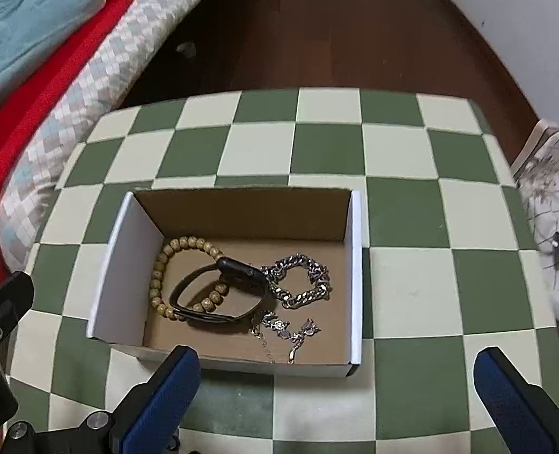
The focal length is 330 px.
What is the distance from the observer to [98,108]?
0.495 m

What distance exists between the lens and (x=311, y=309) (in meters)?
0.252

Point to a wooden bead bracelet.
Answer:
[162, 266]

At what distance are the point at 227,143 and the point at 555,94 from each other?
106.9 centimetres

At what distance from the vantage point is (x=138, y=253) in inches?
10.05

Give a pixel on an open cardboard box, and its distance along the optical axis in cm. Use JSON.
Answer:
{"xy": [355, 266], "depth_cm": 19.1}

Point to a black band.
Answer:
(221,314)

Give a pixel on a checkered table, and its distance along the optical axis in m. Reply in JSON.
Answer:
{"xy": [409, 277], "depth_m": 0.256}

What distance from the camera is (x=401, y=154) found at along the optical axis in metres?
0.326

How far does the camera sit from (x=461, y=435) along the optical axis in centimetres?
18.3

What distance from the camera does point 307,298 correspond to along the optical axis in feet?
0.833

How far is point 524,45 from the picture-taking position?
857 mm

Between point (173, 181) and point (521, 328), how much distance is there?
366 millimetres

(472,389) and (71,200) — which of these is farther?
(71,200)

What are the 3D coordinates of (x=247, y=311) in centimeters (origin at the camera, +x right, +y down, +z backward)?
(-2.5, 6.3, -24.2)

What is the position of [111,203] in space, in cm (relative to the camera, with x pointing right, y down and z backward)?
(-18.9, -2.9, -33.8)

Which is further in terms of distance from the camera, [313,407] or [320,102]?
[320,102]

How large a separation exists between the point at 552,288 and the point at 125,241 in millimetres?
686

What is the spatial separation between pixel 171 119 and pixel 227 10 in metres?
1.656

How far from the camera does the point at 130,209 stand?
0.243 m

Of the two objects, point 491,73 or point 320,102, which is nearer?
point 320,102
